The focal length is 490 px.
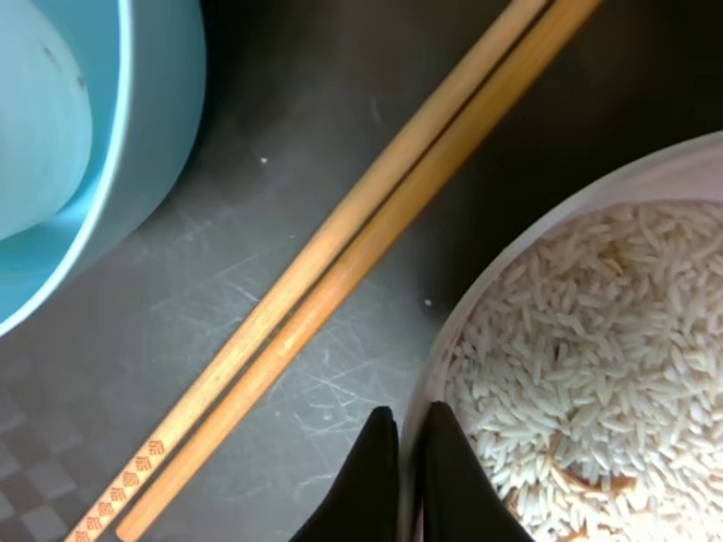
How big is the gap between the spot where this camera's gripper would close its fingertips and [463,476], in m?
0.031

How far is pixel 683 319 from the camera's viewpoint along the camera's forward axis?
0.105 metres

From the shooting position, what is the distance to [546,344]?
11.0cm

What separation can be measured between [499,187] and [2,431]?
6.34 inches

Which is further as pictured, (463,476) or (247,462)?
(247,462)

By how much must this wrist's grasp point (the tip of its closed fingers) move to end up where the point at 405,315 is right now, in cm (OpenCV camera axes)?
(0.4, -2.3, 2.9)

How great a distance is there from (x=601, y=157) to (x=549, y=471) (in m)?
0.074

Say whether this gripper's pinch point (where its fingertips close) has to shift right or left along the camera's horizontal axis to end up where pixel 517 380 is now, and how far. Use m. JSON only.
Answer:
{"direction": "right", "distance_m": 0.029}

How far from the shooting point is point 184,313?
0.441 feet

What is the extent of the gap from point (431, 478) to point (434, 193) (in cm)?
6.8

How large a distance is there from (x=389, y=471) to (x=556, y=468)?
6.2 centimetres

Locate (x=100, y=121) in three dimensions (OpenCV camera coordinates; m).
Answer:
(-0.061, -0.035, 0.119)

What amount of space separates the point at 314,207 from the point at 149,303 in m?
0.053

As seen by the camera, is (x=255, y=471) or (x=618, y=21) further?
(x=255, y=471)

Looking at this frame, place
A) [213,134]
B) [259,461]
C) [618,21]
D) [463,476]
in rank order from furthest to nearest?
[259,461]
[213,134]
[618,21]
[463,476]

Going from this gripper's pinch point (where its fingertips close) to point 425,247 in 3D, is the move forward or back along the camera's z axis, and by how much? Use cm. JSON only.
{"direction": "forward", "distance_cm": 2.4}

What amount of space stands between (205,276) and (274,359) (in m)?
0.028

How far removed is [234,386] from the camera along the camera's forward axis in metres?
0.134

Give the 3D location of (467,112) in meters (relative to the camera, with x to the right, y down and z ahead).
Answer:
(0.024, -0.036, 0.108)

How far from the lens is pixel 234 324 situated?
0.434 ft

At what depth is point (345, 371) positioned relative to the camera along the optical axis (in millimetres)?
130

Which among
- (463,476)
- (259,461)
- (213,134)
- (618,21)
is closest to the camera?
(463,476)

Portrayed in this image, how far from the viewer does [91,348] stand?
0.467ft

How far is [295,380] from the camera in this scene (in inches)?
5.25

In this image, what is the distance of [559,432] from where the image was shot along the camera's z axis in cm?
11.1

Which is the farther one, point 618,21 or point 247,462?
point 247,462

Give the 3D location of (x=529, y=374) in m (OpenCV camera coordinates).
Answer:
(0.039, 0.024, 0.111)
